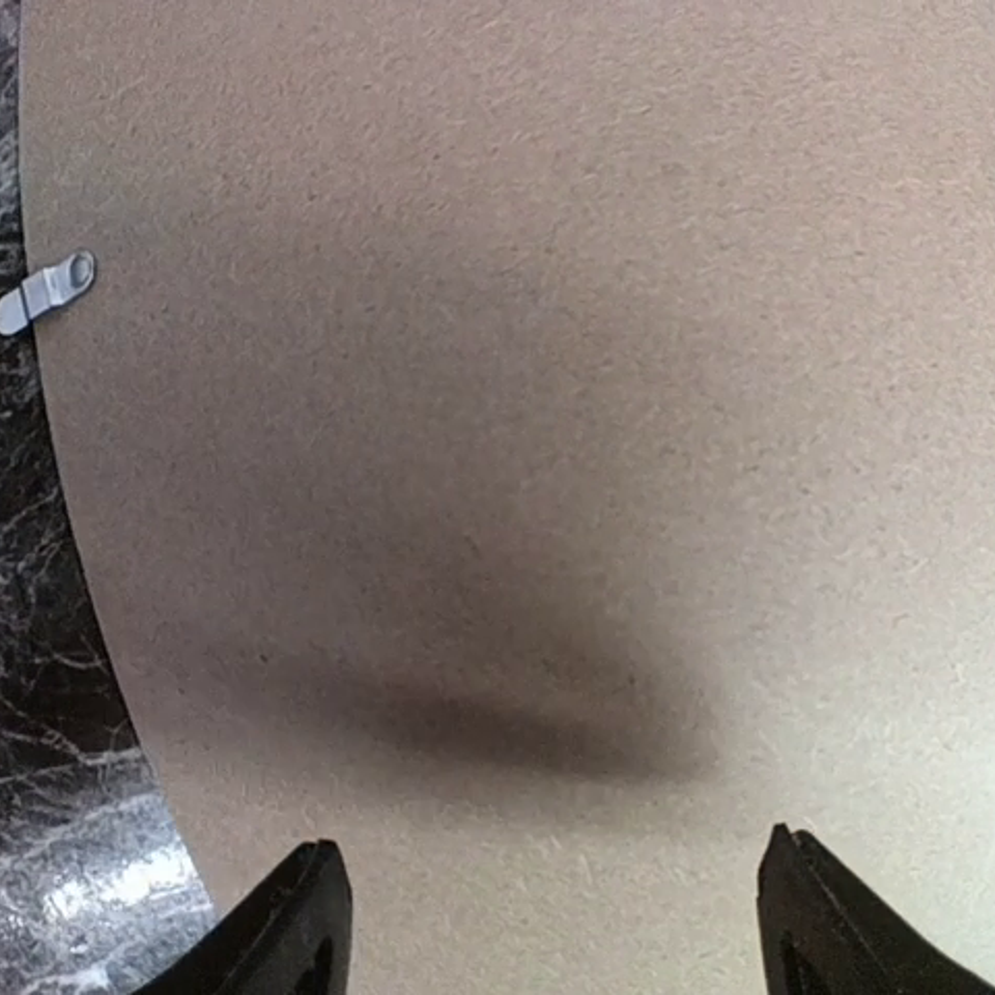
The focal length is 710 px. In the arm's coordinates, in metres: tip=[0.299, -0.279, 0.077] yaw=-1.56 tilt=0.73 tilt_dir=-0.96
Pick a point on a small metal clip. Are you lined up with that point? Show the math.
Small metal clip: at (63, 280)
Going straight down, the gripper lands at: (436, 792)
Error right in the picture ≈ -0.061 m
Error up in the picture ≈ 0.094 m
Picture right, in the arm's axes = (cos(yaw), sin(yaw)) = (cos(-1.56), sin(-1.56)) = (0.011, -1.000)
Picture up, in the arm's axes = (-sin(yaw), cos(yaw)) = (1.000, 0.011)
Move = error right * picture right + error up * picture up = -0.061 * (0.011, -1.000) + 0.094 * (1.000, 0.011) = (0.093, 0.062) m
Target = tip + move = (0.299, -0.279) + (0.093, 0.062) = (0.392, -0.217) m
Distance to move = sqrt(0.093^2 + 0.062^2) = 0.112 m
Lined up (within 0.02 m)? 0.112 >= 0.02, so no
